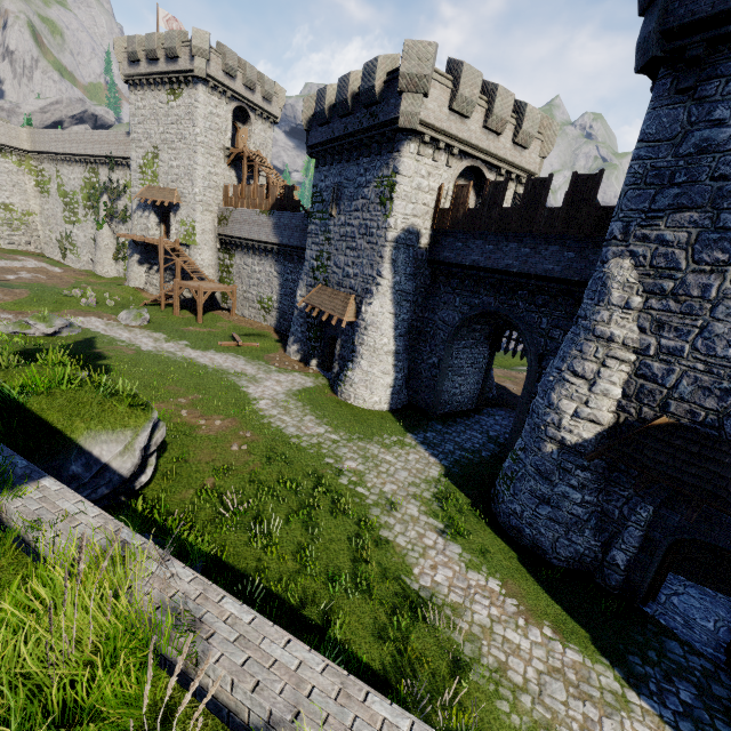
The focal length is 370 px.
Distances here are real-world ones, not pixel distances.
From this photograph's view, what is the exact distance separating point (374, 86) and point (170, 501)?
19647 mm

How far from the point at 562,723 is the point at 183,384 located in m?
19.6

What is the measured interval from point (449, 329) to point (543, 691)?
15.0 m

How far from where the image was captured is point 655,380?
9703mm

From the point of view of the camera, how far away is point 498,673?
25.7 ft

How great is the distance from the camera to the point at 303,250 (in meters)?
29.4

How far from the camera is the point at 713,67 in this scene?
8.55 m

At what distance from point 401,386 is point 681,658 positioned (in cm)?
1488

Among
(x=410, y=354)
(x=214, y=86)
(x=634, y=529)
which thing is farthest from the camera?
(x=214, y=86)

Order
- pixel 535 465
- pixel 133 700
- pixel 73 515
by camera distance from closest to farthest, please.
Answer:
pixel 133 700 → pixel 73 515 → pixel 535 465

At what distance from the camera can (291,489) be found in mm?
12750

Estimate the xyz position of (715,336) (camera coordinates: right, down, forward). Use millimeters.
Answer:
(8336, -694, 8703)

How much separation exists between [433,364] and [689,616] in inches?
542

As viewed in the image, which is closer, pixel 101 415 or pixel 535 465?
pixel 101 415

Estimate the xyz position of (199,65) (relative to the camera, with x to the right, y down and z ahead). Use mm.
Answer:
(-14038, -25327, 30875)

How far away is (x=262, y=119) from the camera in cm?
3850

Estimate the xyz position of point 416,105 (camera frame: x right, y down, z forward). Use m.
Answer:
(2.27, -11.59, 16.30)

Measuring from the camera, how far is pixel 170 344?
85.3 feet

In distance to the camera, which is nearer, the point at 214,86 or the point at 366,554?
the point at 366,554

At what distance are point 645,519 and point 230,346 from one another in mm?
25754

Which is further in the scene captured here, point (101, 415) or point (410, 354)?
point (410, 354)

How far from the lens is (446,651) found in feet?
26.3

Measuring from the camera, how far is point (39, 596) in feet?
10.6
